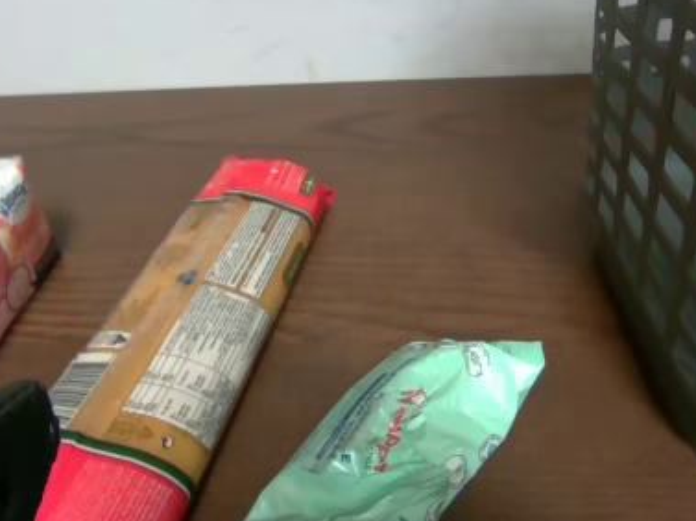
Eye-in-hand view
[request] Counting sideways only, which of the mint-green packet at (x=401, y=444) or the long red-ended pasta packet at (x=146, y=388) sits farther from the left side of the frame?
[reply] The mint-green packet.
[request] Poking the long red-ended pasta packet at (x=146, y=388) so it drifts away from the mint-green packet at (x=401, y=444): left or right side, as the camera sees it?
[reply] Right.
